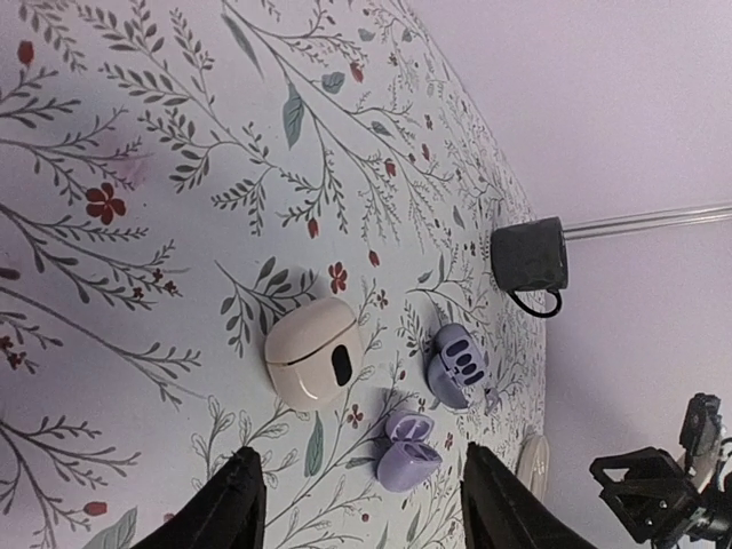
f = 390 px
- If I flick the dark mug sideways toward whichever left-or-right border of the image is closest, does it go right or left?
= right
- If the left half of the photo were blacked out, could you still see the dark mug?
= yes
- Would the lid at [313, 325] need a longer hook than the dark mug to pull it in to the camera?
= no
- If the arm drove the camera straight at either of the dark mug or the lid at the same speed, which would leave more time to stop before impact?
= the dark mug
